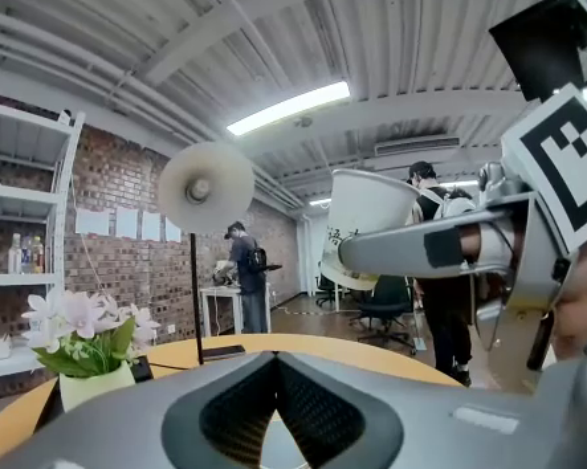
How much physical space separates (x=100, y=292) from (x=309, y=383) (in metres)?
1.941

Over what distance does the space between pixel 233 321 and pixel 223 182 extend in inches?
112.55

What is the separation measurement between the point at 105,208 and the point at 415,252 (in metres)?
2.066

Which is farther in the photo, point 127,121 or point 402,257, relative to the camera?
point 127,121

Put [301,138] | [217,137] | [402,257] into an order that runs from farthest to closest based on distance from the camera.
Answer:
[301,138] > [217,137] > [402,257]

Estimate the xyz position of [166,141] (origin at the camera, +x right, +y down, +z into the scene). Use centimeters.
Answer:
(-146.6, -114.5, 199.8)

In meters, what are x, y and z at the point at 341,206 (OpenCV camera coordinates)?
(0.036, -0.021, 0.149)

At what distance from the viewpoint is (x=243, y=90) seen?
1969mm

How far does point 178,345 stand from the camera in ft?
1.932

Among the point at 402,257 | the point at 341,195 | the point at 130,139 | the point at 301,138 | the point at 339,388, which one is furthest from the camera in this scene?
the point at 301,138

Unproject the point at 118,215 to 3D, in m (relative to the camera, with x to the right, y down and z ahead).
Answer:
(-1.551, -0.210, 1.409)

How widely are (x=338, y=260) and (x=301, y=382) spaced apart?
0.095m

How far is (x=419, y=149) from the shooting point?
2764 millimetres

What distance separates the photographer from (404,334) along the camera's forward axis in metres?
2.105

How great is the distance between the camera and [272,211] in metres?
4.502

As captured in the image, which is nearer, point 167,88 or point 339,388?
point 339,388

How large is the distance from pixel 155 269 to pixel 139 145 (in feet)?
4.354

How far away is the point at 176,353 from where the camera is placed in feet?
1.717

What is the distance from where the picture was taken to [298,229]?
5.383m

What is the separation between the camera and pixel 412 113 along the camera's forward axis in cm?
209.3

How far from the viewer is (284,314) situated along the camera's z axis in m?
3.597

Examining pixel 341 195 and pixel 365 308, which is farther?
pixel 365 308

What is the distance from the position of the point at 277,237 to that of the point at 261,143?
93.56 inches
